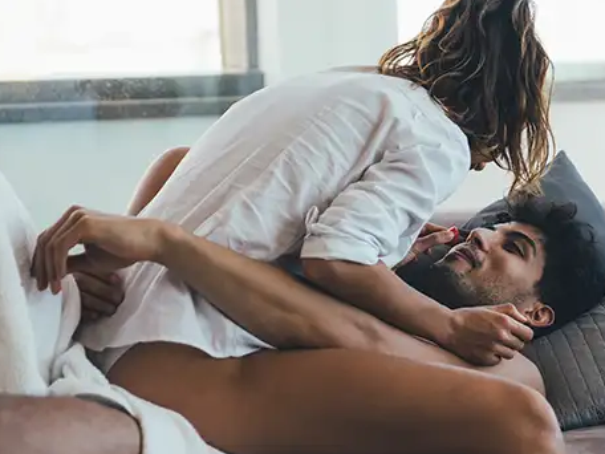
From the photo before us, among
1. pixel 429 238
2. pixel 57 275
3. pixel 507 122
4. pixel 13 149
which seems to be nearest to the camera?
pixel 57 275

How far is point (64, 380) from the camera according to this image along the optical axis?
1.47m

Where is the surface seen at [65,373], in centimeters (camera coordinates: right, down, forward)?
(-30, 19, 153)

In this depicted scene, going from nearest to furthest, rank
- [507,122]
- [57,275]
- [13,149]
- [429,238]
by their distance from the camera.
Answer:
[57,275], [507,122], [429,238], [13,149]

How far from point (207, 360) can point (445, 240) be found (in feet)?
2.23

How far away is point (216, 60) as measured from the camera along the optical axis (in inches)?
116

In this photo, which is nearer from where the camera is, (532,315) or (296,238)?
(296,238)

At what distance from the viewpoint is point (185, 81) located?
9.48 feet

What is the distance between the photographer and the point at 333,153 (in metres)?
1.67

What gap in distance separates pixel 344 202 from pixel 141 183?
57 cm

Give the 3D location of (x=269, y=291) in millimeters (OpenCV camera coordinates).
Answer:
(-44, 87, 1628)

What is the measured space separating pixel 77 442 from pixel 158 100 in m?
1.62

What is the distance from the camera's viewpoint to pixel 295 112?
1700 millimetres

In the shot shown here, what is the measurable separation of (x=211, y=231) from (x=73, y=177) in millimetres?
1240

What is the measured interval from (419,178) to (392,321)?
0.21 m

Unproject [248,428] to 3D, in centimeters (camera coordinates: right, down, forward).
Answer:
(-7, 26, 158)

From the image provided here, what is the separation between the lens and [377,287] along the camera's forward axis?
5.45 feet

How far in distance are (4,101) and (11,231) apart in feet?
4.15

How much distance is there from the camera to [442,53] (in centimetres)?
182

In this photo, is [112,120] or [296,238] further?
[112,120]

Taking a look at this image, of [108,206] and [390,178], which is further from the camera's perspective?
[108,206]

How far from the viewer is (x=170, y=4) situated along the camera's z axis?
291 centimetres

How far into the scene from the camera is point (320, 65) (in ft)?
9.72
